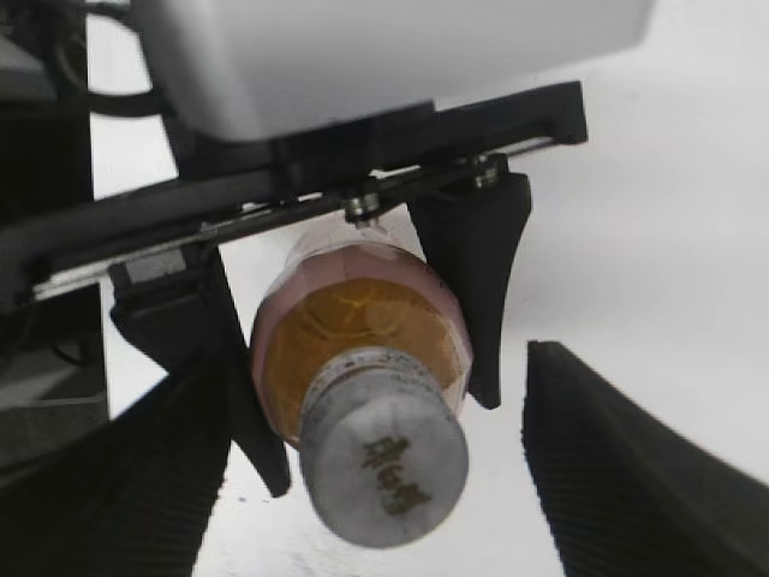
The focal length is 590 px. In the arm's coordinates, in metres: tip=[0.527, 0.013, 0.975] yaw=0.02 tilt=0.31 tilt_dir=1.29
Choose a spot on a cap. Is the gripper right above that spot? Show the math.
Cap: at (381, 464)
Going straight down, the gripper lands at: (381, 390)
Offset right in the picture ≈ -0.003 m
Offset up in the picture ≈ -0.006 m
Picture right, in the arm's axes = (cos(yaw), sin(yaw)) = (cos(0.02), sin(0.02)) = (1.000, 0.020)
Picture up, in the arm's axes = (-sin(yaw), cos(yaw)) = (-0.020, 1.000)
Move = offset right · picture right + offset up · picture up = -0.003 · (1.000, 0.020) + (-0.006) · (-0.020, 1.000) = (-0.003, -0.006) m
Target = tip + move = (0.527, 0.013) + (-0.003, -0.006) = (0.524, 0.007) m
Length of the move = √((-0.003)² + (-0.006)²) = 0.007 m
Lined up (within 0.02 m)? 0.007 < 0.02, so yes
